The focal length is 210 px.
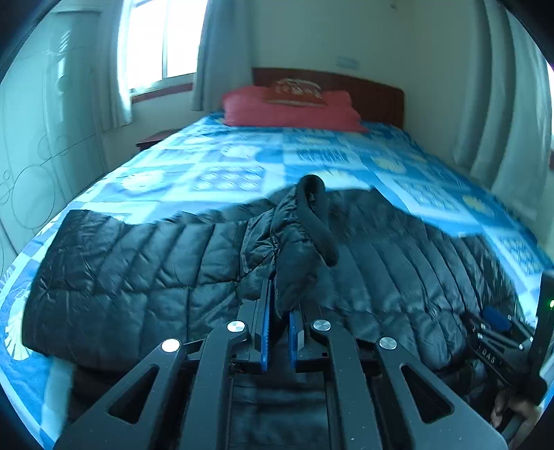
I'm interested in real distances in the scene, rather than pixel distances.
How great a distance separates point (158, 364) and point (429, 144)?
145.0cm

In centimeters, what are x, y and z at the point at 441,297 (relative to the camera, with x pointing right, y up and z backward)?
(19.5, -7.9, -19.1)

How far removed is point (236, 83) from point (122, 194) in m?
1.249

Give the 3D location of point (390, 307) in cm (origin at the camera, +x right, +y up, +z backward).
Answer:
(11.2, -7.7, -18.4)

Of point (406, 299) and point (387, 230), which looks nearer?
point (406, 299)

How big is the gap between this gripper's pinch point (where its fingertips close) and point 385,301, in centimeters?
13.0

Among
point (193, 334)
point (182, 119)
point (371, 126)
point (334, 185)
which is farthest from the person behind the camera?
point (182, 119)

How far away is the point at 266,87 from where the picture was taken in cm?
110.3

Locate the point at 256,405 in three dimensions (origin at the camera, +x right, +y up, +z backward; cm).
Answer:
(-1.7, -12.4, -11.3)

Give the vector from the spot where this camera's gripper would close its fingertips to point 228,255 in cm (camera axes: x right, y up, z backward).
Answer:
(-5.5, 0.9, -9.5)

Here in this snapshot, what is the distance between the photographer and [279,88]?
39.92 inches

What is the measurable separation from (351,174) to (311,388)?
18.95 inches

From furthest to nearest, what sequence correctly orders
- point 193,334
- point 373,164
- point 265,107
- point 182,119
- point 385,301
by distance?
point 182,119, point 265,107, point 373,164, point 385,301, point 193,334

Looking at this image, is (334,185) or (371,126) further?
(371,126)

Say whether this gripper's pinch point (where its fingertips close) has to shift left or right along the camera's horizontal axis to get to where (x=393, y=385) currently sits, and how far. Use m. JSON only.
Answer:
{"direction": "right", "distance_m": 0.034}

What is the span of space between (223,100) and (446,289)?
4.934 feet

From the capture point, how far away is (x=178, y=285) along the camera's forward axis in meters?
0.188

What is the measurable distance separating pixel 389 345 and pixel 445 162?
3.932 feet

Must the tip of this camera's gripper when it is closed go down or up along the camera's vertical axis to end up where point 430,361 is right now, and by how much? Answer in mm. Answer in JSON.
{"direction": "down", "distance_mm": 86}

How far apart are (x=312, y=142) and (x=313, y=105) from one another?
464 mm

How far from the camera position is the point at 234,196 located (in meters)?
0.385

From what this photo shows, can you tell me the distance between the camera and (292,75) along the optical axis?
1187mm

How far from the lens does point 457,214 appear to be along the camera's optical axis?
0.382 m

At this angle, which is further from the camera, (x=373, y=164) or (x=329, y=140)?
(x=329, y=140)

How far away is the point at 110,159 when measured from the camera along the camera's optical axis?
1577mm

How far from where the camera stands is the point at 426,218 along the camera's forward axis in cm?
35.3

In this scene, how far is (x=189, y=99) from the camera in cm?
132.1
